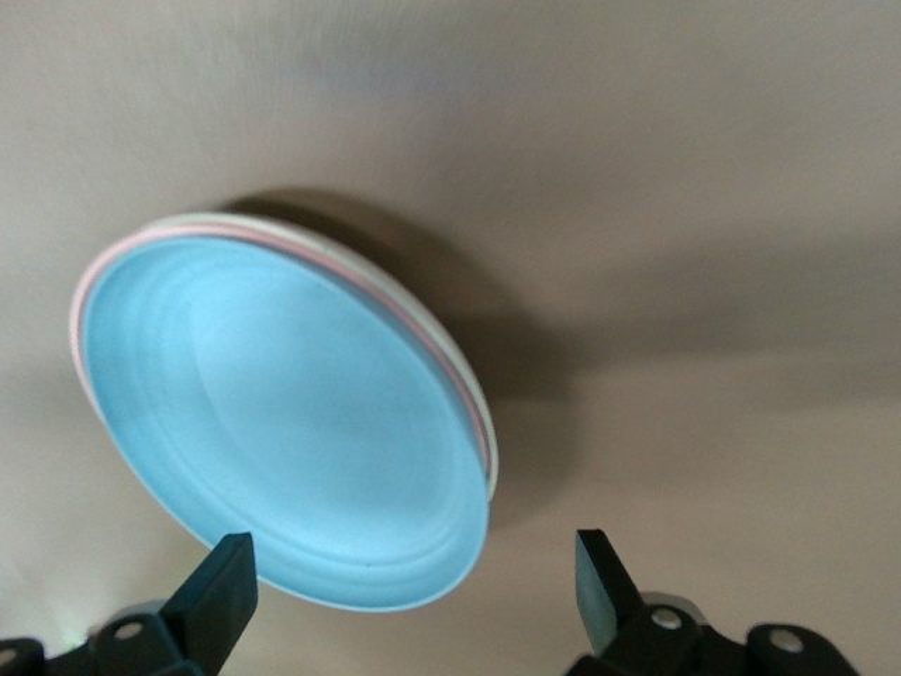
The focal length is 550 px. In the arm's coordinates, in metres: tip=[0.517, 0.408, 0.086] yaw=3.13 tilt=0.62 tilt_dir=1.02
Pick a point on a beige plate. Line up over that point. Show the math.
Beige plate: at (473, 387)
Spot straight below the gripper: (465, 435)
Gap right in the picture ≈ 0.000 m
Gap up in the picture ≈ 0.015 m
Picture right, in the arm's axes = (cos(yaw), sin(yaw)) = (cos(3.13), sin(3.13)) = (-1.000, 0.012)
Picture up, in the arm's axes = (-sin(yaw), cos(yaw)) = (-0.012, -1.000)
Move = gap right × picture right + gap up × picture up = 0.000 × (-1.000, 0.012) + 0.015 × (-0.012, -1.000) = (0.000, -0.015) m
Goal = tip + move = (0.517, 0.408) + (0.000, -0.015) = (0.517, 0.393) m
Length of the move = √(0.000² + (-0.015)²) = 0.015 m
Already lined up (within 0.02 m)? 0.015 < 0.02, so yes
